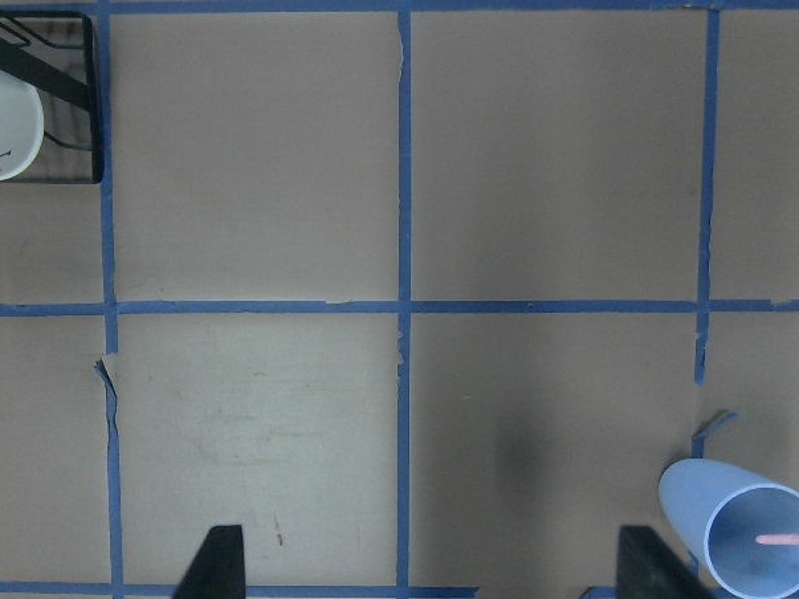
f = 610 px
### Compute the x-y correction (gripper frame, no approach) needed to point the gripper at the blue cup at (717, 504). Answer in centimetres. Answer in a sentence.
The gripper should go 22.1 cm to the right and 9.7 cm down.

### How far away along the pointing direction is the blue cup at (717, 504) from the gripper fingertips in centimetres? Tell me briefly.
25.3 cm or so.

